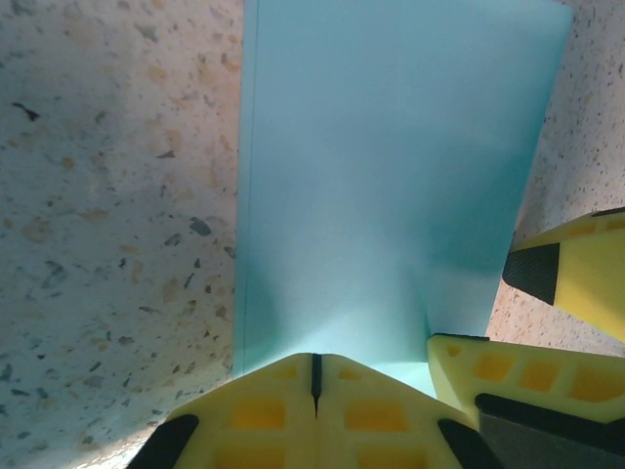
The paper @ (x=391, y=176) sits 10.5cm from the camera.
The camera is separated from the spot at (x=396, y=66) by 9.5cm.
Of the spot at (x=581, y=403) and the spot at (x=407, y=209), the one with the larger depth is the spot at (x=407, y=209).
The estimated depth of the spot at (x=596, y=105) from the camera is 16.0cm.
